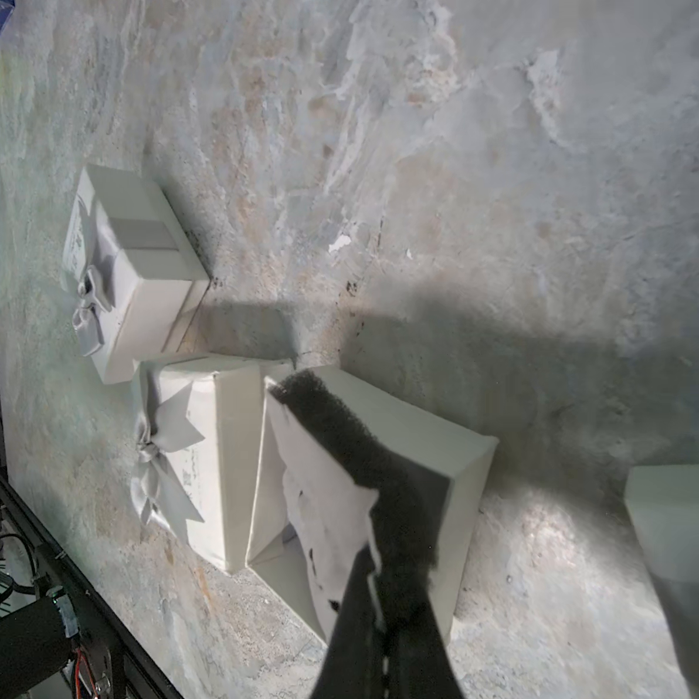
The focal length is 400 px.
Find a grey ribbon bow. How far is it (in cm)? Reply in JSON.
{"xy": [91, 294], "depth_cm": 20.0}
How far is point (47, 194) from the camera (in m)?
0.330
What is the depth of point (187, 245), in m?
0.206
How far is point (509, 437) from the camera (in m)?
0.119
